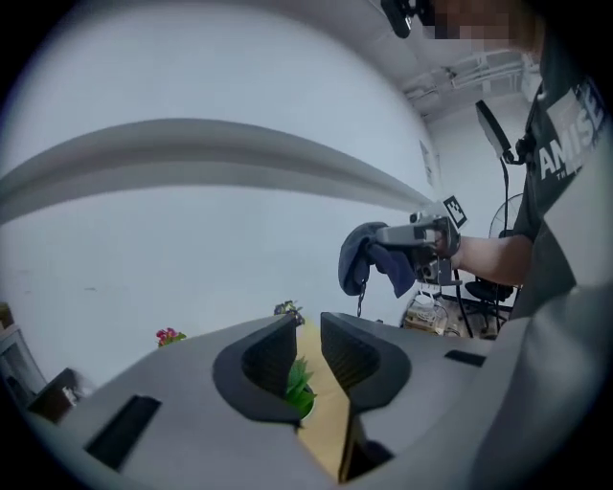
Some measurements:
Q1. Of the two, the cloth at (364, 257) and the point at (321, 291), which one is farther back? Answer in a sentence.
A1. Between the cloth at (364, 257) and the point at (321, 291), the object deeper in the scene is the point at (321, 291).

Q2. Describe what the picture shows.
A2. A fisheye view past dark gripper jaws shows a grey surface with potted greenery and flowers near a white wall, while a person in a dark printed shirt on the right uses a hand-held gripper to hold a dark blue fabric item.

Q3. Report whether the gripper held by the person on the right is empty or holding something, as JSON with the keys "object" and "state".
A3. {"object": "gripper held by the person", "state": "holding something"}

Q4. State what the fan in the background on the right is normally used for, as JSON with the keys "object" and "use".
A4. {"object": "fan", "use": "moving air to cool people or a room"}

Q5. what's the real distance the cloth at (364, 257) to the point at (321, 291)
Answer in mm. Answer in a sentence.
A5. The segment joining the cloth at (364, 257) and the point at (321, 291) has a length of 557 millimeters.

Q6. Work out how far the point at (396, 228) is from the point at (261, 144). Answer in mm. Answer in a sentence.
A6. Going straight from the point at (396, 228) to the point at (261, 144) covers 540 millimeters.

